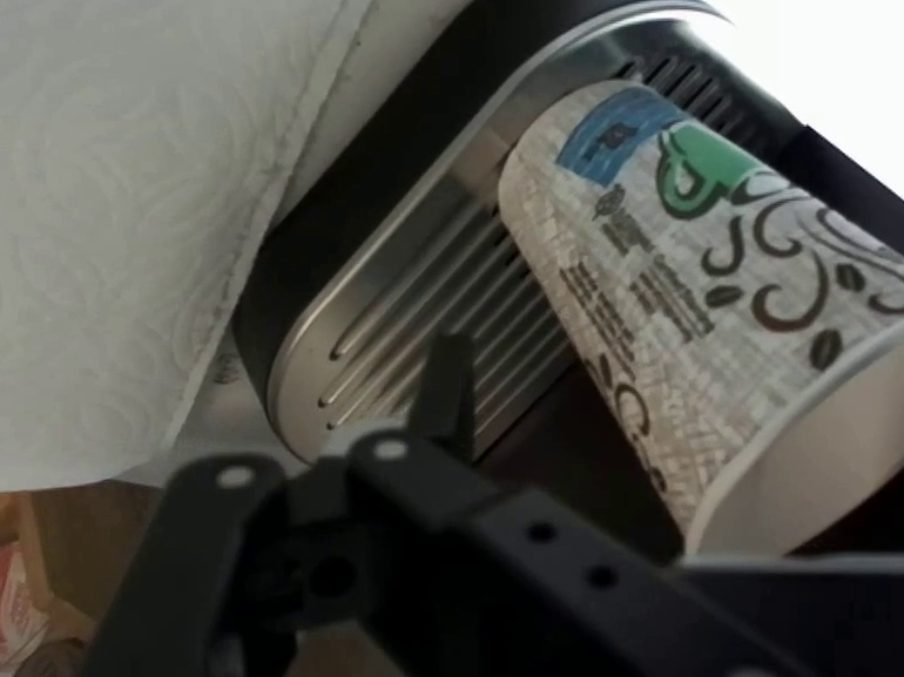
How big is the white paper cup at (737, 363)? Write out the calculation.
Actual size: about 12.2 cm
Edges: (502, 218), (902, 465)
Size in pixels = sqrt((902 - 502)^2 + (465 - 218)^2) = 470 px
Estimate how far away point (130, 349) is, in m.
0.256
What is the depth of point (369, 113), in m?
0.253
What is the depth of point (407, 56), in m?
0.246
